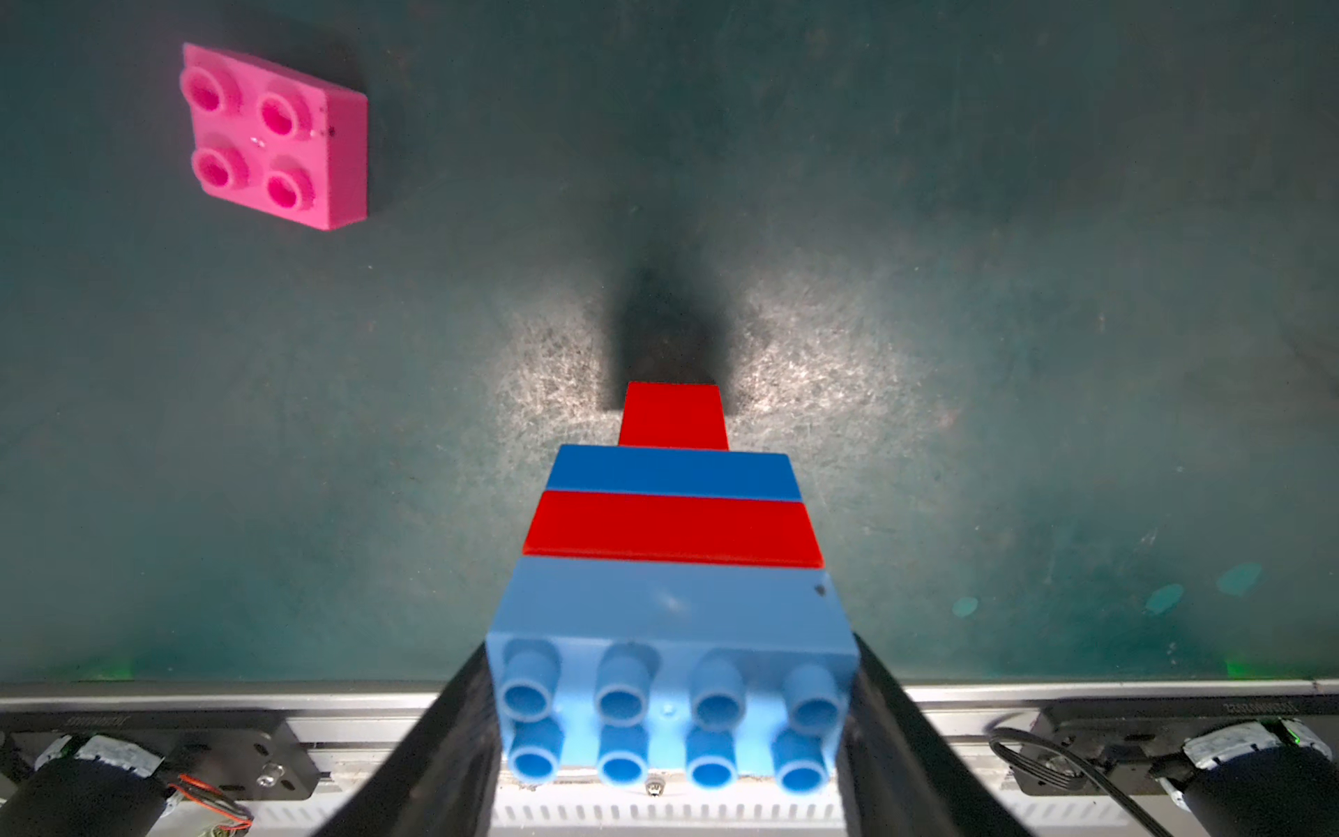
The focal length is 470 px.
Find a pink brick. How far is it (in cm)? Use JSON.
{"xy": [280, 138], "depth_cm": 11.5}
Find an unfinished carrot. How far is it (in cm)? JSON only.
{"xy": [674, 528], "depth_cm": 8.9}
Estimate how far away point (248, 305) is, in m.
0.154
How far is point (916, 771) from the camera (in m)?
0.062
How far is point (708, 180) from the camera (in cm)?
13.4
